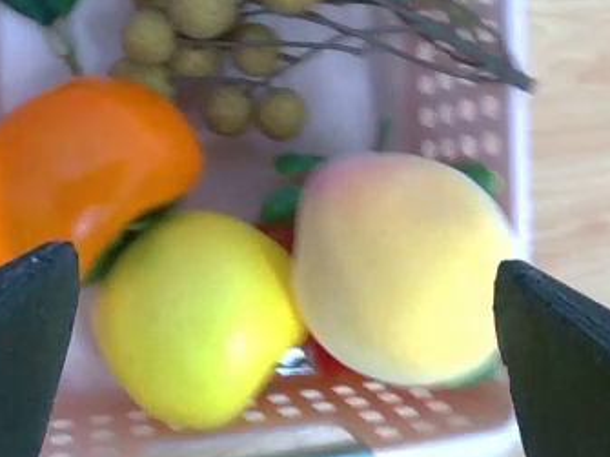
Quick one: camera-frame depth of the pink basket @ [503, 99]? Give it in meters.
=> Close to 0.272 meters.
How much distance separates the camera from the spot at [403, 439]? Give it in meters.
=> 0.266 meters, roughly.
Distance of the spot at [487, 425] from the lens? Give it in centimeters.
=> 27.6 centimeters.
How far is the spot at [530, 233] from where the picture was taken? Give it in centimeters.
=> Approximately 37.1 centimeters.
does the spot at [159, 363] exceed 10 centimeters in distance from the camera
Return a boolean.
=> true
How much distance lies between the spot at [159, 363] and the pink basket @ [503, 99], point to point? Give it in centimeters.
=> Estimated: 16.0 centimeters.
